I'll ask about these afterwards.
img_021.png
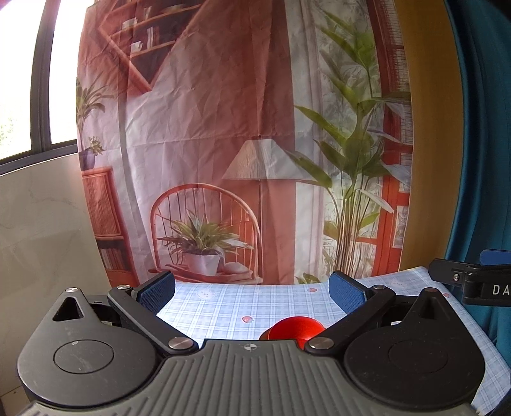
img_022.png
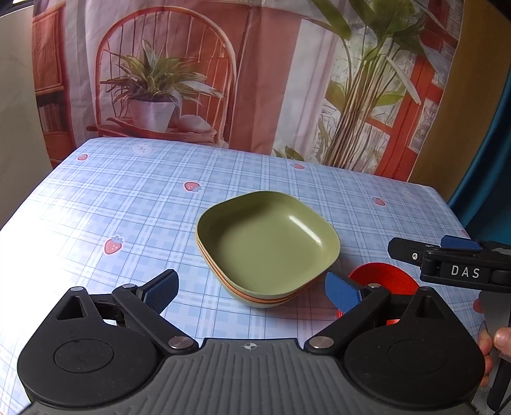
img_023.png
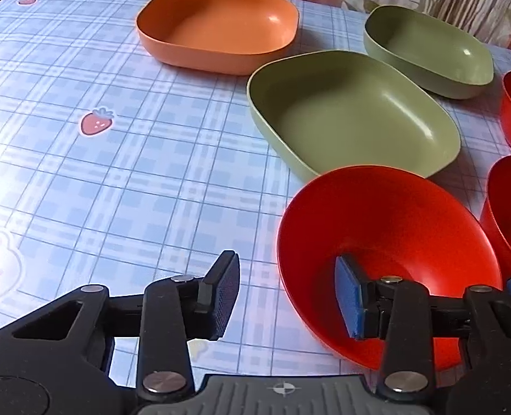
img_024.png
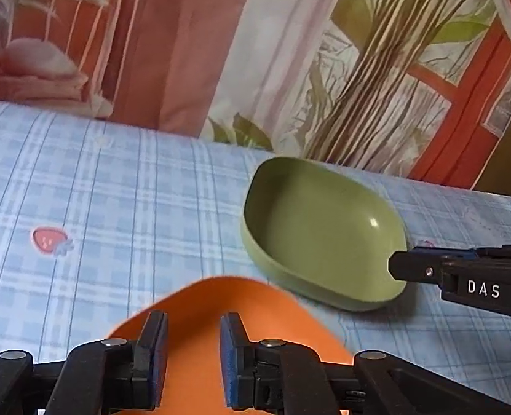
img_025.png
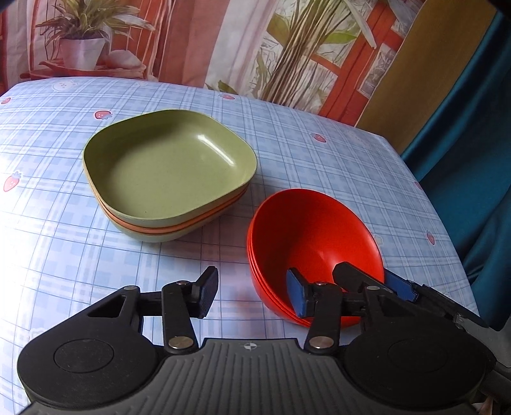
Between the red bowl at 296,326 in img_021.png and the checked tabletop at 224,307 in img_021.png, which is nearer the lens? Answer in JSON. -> {"value": "red bowl"}
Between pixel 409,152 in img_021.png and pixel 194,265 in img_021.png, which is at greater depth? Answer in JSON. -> {"value": "pixel 194,265 in img_021.png"}
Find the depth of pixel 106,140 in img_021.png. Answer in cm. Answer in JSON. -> {"value_cm": 76.0}
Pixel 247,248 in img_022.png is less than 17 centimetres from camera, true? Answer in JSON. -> {"value": false}
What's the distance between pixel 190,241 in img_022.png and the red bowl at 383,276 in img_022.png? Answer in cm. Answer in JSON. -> {"value_cm": 24.5}
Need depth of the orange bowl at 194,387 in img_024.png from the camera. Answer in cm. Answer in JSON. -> {"value_cm": 26.2}
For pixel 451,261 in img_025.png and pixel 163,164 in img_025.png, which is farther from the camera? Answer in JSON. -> {"value": "pixel 451,261 in img_025.png"}
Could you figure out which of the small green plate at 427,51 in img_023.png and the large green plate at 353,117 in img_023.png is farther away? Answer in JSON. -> {"value": "small green plate"}
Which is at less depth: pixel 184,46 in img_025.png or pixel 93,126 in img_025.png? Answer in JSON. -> {"value": "pixel 93,126 in img_025.png"}
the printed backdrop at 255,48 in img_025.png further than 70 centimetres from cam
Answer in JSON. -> {"value": false}
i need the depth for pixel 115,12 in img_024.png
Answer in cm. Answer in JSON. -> {"value_cm": 44.7}
